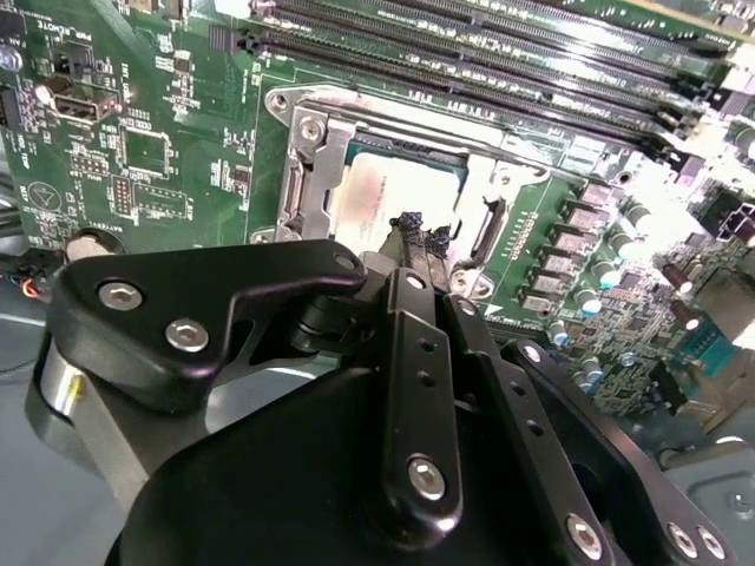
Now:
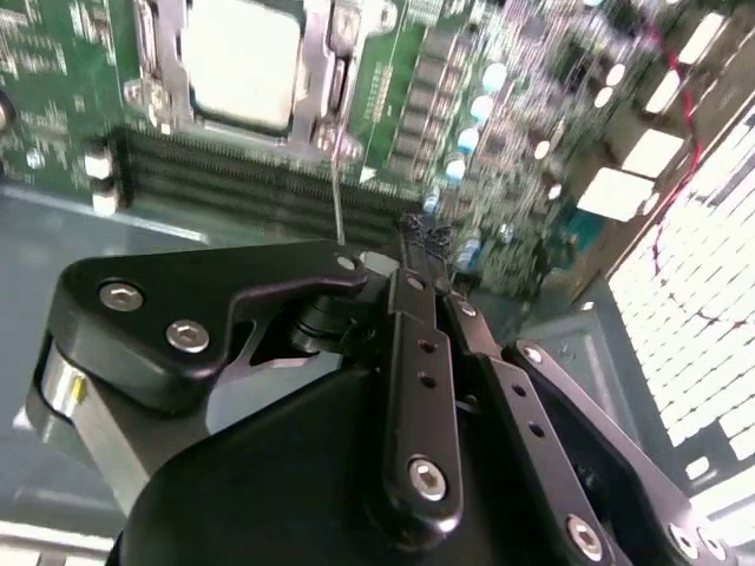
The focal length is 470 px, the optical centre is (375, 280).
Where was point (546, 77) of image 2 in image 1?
[690, 218]
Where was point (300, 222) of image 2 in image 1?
hidden
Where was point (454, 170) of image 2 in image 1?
[590, 307]
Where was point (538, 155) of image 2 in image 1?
[681, 291]
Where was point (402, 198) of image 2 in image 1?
[526, 327]
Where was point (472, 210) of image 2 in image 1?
[595, 338]
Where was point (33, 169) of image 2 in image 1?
hidden
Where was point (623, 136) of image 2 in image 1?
out of view
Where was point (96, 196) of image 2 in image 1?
hidden
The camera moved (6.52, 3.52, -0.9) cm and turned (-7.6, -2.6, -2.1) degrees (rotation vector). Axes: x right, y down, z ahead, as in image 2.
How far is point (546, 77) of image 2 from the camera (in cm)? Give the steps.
Match in image 1: (690, 218)
Lens distortion: small
With the camera's turn undone = (690, 218) rotated by (7.6, 2.6, 2.1) degrees = (734, 163)
Parallax in x = 734 - 546 = 188 px
Pixels from centre = 734 - 375 = 359 px
Depth = (focal length · move right - pixels from centre · move ahead) / parallax = (470 · 6.52 - 359 · (-0.9)) / 188 = (3064.4 - (-323.1)) / 188 = 3387.5 / 188 = 18.0 cm
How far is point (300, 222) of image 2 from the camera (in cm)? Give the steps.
Match in image 1: hidden, so can't triangulate
Depth ≈ 23.3 cm
